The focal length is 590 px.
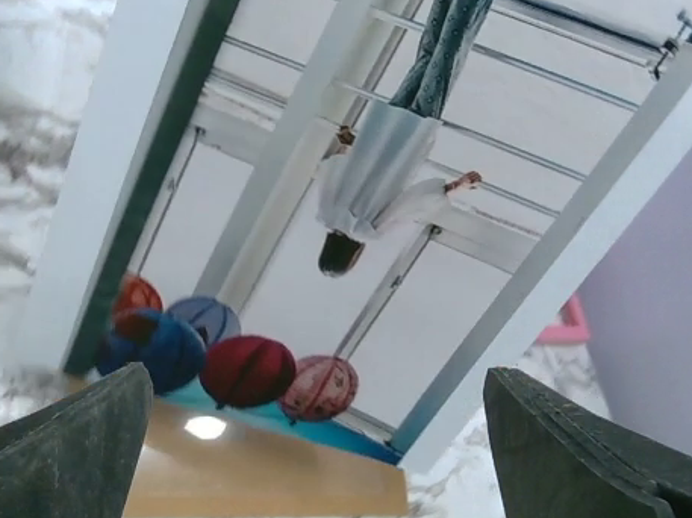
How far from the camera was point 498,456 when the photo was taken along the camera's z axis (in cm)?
13.4

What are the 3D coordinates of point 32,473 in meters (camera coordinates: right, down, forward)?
(-0.049, 0.033, 0.089)

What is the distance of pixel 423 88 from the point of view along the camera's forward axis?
0.957 ft

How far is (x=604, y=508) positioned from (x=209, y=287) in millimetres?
283

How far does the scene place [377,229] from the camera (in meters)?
0.333

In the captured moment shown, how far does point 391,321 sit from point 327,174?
10.6 cm

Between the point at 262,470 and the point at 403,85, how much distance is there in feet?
1.022

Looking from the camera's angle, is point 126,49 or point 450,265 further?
point 450,265

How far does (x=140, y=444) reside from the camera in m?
0.138

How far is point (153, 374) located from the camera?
361 millimetres

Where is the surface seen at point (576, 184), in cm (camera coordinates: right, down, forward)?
(12.9, -4.2, 33.6)

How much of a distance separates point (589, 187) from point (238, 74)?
0.201m

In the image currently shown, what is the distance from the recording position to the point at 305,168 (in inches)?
12.18

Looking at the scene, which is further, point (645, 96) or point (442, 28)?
point (645, 96)

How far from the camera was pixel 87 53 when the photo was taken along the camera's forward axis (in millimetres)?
527

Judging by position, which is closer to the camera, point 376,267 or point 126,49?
point 126,49

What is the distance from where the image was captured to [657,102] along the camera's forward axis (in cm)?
31.9

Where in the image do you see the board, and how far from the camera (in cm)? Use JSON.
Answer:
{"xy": [268, 468], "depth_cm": 45.9}
